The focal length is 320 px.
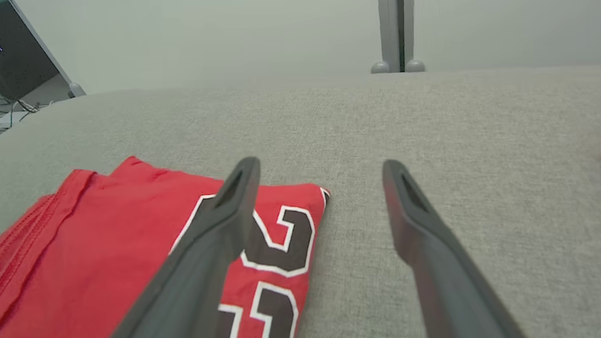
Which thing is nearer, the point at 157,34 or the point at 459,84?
the point at 459,84

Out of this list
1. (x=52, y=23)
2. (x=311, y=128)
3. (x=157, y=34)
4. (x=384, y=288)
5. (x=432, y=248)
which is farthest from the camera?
(x=52, y=23)

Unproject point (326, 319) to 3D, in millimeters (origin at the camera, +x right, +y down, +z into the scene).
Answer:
(14, 78, 166)

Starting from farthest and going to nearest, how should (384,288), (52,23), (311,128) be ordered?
(52,23), (311,128), (384,288)

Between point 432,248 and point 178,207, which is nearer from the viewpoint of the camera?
point 432,248

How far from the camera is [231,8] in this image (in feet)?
2.21

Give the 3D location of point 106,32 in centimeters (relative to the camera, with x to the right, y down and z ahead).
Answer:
(-51.8, -36.4, 84.3)

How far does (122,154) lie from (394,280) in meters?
0.30

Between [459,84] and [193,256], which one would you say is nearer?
[193,256]

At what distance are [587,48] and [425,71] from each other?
282 millimetres

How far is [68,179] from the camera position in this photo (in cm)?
24.7

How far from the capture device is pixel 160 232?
0.18 metres

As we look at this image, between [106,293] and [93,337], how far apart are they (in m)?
0.02

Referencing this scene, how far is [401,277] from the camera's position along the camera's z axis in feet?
0.56

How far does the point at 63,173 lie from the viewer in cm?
34.0

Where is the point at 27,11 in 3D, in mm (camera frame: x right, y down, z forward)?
(-772, -444, 882)

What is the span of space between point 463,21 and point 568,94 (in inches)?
13.88

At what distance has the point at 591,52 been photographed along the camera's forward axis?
49.5cm

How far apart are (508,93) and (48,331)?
37.5 centimetres

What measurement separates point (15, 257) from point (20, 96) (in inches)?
90.72

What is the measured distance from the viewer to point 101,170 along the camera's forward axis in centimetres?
32.5

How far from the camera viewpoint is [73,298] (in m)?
0.17

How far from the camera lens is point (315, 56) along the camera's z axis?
0.69 metres
